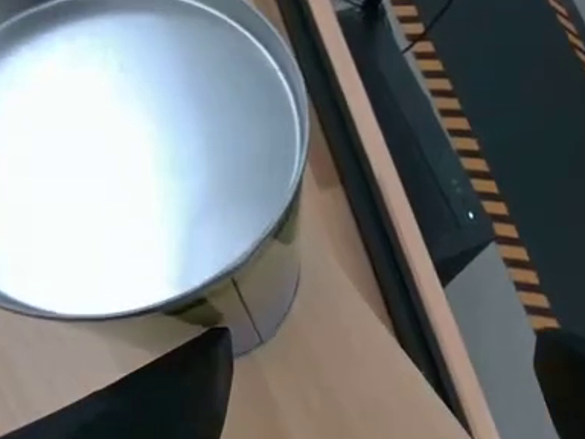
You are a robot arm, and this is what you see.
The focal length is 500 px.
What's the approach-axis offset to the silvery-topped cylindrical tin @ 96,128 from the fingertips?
The silvery-topped cylindrical tin @ 96,128 is 0.031 m ahead.
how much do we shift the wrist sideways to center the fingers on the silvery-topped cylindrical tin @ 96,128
Close to 0.073 m left.
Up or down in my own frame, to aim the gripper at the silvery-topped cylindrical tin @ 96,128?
Go up.
